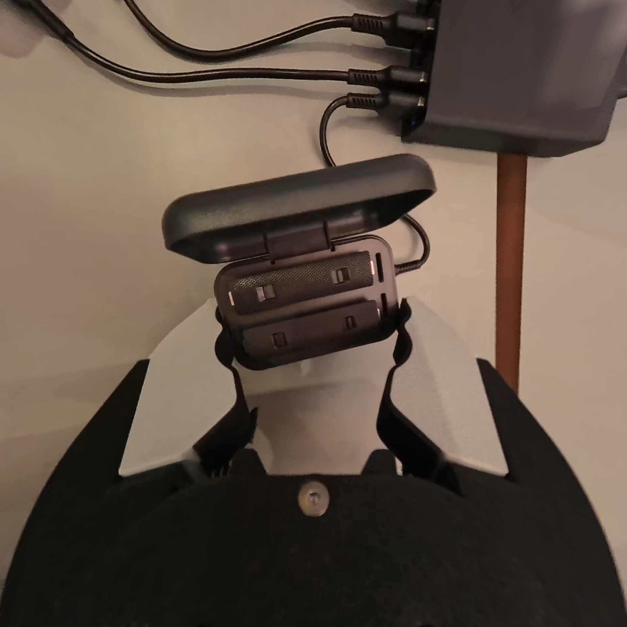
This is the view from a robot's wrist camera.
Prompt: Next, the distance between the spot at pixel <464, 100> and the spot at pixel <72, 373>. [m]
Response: 0.251 m

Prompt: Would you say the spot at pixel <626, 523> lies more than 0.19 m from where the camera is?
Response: yes

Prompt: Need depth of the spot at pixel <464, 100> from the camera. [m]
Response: 0.122 m

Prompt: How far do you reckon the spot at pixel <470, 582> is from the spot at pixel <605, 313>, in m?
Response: 0.248 m

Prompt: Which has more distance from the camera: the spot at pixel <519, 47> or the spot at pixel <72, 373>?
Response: the spot at pixel <72, 373>

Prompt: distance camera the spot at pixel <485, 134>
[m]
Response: 0.131 m

